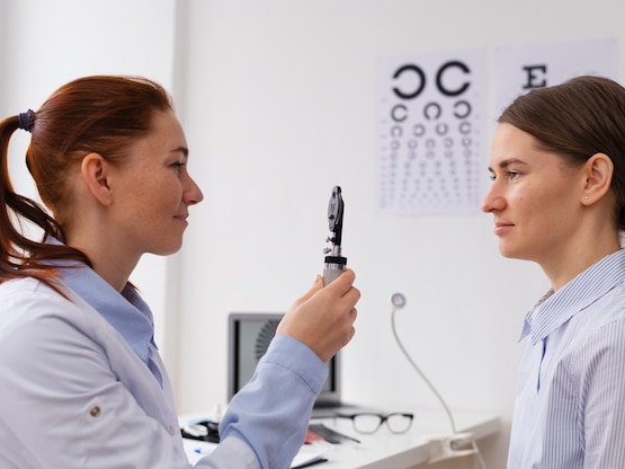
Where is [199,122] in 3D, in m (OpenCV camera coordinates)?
(-0.39, -0.39, 2.95)

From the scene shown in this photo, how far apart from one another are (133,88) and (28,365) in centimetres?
43

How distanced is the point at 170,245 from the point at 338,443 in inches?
35.6

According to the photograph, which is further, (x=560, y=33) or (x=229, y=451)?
(x=560, y=33)

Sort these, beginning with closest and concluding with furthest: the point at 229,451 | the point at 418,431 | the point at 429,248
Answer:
1. the point at 229,451
2. the point at 418,431
3. the point at 429,248

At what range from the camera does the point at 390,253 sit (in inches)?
105

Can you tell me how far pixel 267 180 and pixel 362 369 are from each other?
693 mm

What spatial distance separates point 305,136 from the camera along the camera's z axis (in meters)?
2.79

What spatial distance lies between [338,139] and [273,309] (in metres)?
0.60

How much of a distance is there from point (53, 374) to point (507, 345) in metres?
1.79

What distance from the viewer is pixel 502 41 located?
8.44 feet

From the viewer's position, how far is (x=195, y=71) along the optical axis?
2.97 meters

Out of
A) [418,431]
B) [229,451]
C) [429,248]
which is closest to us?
[229,451]

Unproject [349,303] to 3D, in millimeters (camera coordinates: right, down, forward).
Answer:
(52, 96, 1180)

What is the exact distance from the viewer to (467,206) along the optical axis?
102 inches

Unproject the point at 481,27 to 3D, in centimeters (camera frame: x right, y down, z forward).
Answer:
(52, -63, 259)

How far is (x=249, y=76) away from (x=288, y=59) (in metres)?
0.15

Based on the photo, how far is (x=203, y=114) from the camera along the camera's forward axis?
9.67ft

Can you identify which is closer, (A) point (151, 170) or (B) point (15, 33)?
(A) point (151, 170)

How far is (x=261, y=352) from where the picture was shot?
252 centimetres

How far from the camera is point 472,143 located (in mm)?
2595

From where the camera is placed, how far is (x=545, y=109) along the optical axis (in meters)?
1.34
